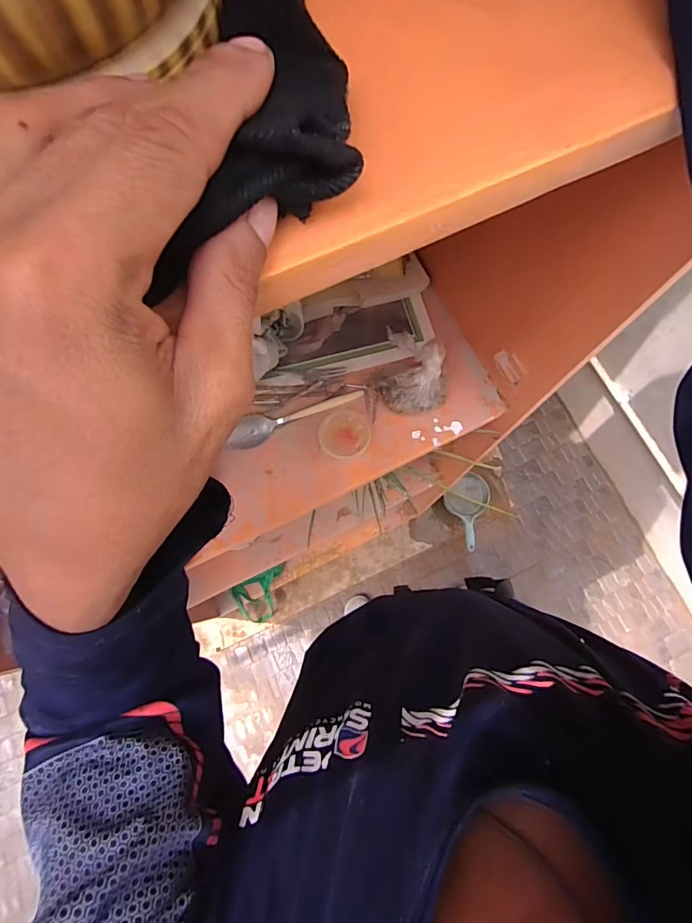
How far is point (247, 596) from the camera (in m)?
1.326
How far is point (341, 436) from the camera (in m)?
0.545
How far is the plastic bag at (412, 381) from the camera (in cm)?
55.4
